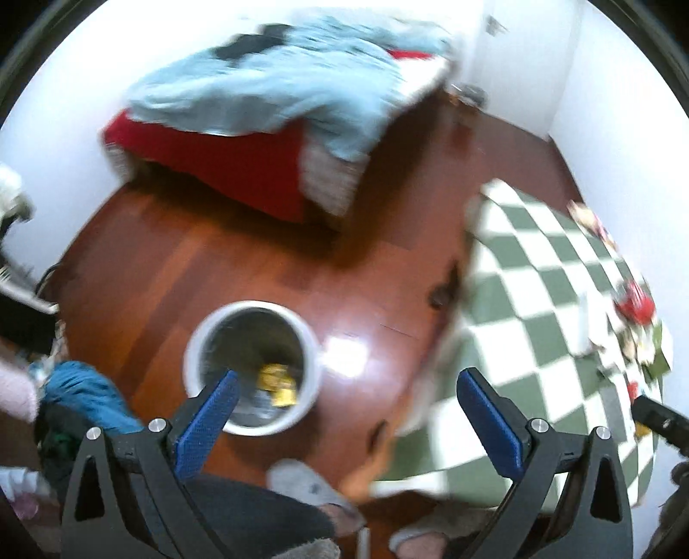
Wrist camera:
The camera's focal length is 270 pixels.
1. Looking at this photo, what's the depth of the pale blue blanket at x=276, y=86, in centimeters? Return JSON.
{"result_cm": 48.2}
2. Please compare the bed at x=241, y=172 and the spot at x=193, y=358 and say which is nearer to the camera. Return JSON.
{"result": "spot at x=193, y=358"}
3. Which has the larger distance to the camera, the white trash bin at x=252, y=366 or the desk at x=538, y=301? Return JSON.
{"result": "white trash bin"}
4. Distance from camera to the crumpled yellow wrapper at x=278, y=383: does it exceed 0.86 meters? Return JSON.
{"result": false}
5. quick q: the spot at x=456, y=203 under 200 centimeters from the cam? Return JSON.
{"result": true}
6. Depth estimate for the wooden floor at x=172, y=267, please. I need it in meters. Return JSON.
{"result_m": 0.859}
